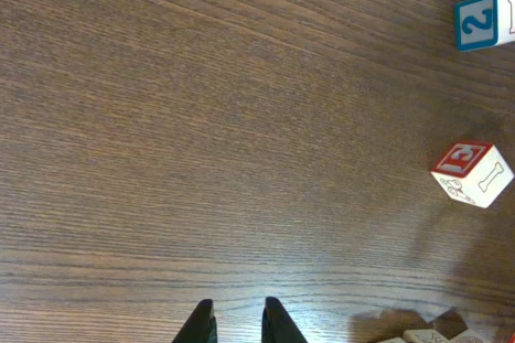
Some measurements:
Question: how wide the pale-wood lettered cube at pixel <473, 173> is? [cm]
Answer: My estimate is 4.2 cm.

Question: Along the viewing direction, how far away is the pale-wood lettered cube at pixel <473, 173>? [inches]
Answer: 8.8 in or so.

